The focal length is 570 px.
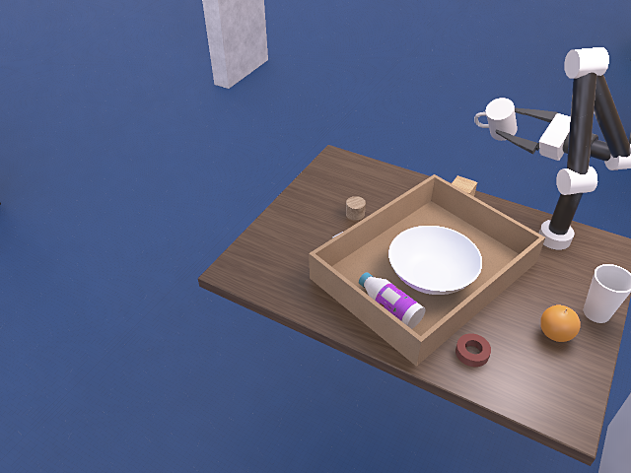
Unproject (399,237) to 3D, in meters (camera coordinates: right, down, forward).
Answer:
(0.182, 0.003, 1.226)

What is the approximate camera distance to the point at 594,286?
1079mm

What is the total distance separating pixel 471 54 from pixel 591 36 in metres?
0.870

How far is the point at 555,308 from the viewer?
3.511ft

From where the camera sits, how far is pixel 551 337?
42.07 inches

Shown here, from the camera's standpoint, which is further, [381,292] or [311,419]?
[311,419]

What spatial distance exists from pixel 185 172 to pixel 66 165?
59.3 cm

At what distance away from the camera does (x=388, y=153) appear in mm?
2785

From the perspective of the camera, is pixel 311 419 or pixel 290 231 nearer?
pixel 290 231

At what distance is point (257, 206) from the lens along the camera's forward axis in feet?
8.190

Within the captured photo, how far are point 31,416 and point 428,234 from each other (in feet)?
4.486

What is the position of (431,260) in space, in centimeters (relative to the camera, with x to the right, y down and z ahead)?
(25.4, 5.3, 124.1)

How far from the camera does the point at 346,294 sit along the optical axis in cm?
112.5

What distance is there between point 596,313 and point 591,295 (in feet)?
0.135

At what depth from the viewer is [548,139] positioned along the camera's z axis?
1.360m

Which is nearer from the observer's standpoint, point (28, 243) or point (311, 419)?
point (311, 419)

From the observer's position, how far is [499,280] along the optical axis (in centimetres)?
112.6
